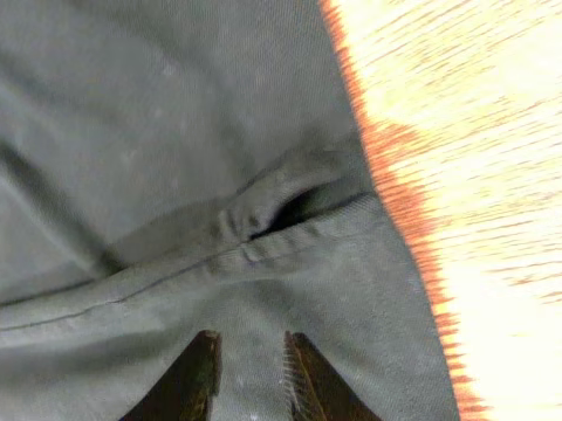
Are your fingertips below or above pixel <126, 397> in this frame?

above

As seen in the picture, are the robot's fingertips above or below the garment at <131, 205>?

below

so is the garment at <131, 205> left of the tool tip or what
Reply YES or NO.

YES

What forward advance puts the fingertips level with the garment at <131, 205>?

roughly 3.6 in

